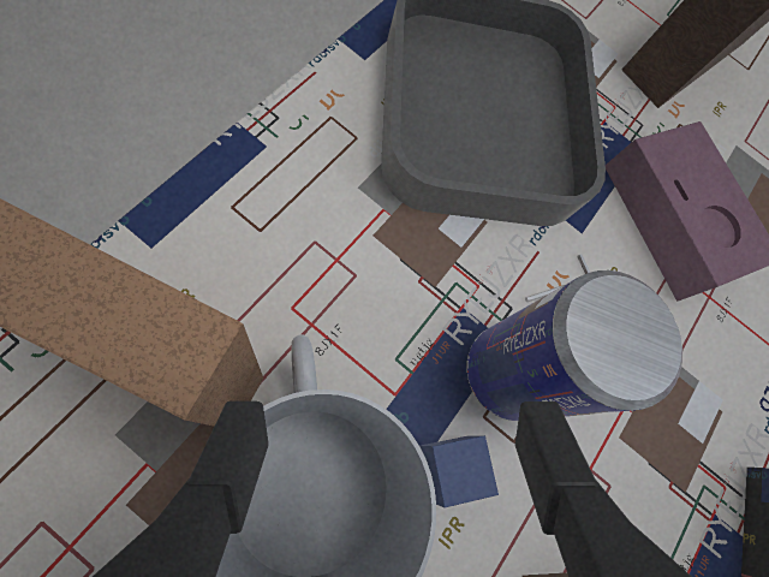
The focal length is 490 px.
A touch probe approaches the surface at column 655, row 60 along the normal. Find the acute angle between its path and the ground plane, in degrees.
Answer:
0
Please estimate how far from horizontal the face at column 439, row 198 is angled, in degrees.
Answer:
90
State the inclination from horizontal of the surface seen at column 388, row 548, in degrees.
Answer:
88
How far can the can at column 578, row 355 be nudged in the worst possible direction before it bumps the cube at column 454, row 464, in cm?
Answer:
2
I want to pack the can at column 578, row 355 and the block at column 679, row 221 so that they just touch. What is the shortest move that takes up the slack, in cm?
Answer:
12
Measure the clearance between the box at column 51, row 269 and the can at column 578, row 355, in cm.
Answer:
13
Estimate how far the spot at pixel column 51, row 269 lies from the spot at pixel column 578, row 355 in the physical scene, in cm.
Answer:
20
